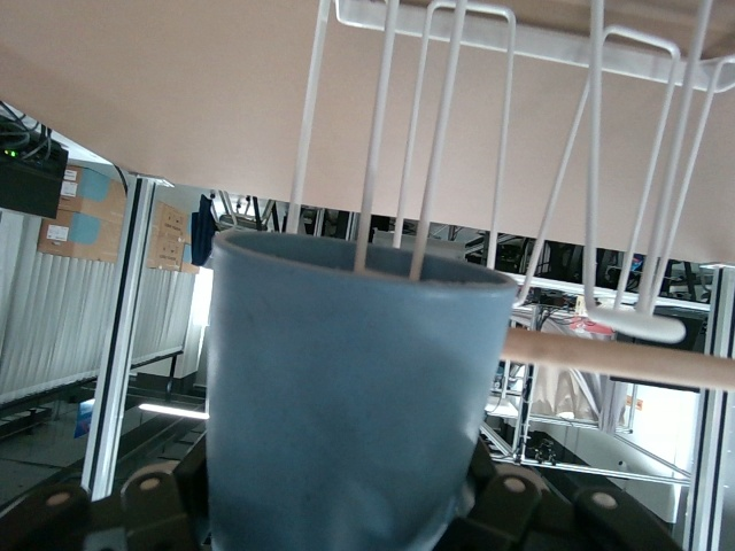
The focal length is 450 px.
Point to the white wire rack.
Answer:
(597, 172)

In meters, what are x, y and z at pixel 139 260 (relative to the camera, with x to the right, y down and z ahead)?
(-0.431, -0.038, 0.824)

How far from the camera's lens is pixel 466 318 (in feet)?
0.31

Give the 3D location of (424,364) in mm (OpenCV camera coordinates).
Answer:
(11, 18, 93)

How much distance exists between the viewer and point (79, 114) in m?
0.52

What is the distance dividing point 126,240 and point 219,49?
618 mm

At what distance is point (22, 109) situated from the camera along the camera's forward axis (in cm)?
53.2

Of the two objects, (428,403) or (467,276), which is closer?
(428,403)

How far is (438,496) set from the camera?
0.11 metres

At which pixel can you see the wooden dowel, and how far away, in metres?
[620,358], 0.174 metres

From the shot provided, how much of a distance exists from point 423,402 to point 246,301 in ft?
0.14

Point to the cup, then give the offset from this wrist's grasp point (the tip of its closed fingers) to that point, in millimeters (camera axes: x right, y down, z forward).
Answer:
(345, 402), offset (5, -37, -71)

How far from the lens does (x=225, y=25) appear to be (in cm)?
28.9

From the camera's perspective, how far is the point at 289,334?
91mm

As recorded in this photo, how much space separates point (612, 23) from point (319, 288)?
24.2 cm

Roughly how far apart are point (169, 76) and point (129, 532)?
38.9 cm

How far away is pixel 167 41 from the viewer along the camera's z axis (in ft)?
1.05

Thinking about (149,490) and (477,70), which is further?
(477,70)

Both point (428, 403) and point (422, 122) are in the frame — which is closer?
point (428, 403)

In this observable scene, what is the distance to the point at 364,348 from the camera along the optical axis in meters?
0.09
